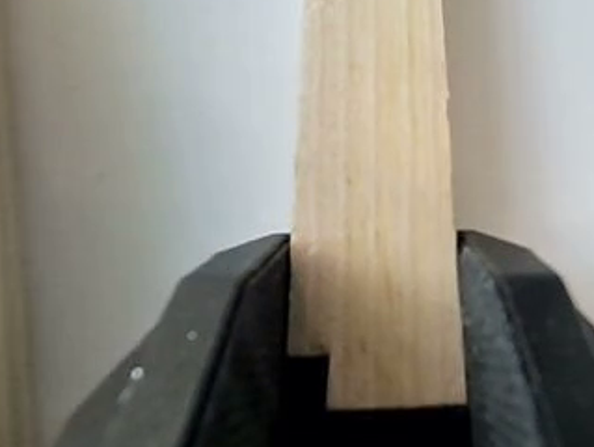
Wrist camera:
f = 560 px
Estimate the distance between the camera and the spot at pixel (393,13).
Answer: Maybe 4.1 in.
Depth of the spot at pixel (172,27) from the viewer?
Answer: It's roughly 4.7 in from the lens.
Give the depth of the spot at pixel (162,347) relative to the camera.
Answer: That's 2.7 in.
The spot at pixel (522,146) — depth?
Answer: About 4.3 in.
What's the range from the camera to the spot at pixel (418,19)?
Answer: Around 4.0 in.
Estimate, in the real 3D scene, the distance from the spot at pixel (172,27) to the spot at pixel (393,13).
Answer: They're about 1.8 in apart.
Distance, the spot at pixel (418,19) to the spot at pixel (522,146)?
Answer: I'd say 1.3 in.
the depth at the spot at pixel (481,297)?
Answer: Close to 3.0 in.
